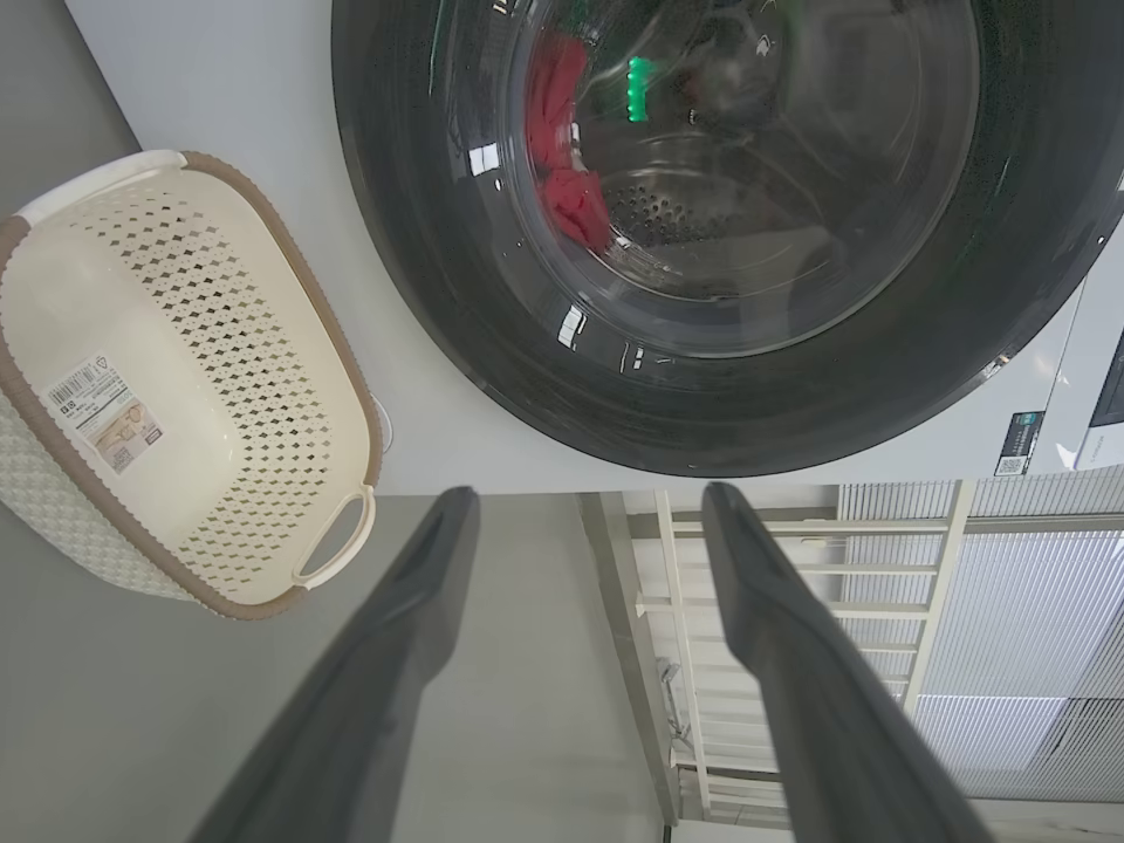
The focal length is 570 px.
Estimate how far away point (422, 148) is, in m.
0.383
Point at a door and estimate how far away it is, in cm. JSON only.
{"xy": [425, 235], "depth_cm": 41.2}
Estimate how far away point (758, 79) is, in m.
0.395
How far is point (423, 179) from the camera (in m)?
0.395
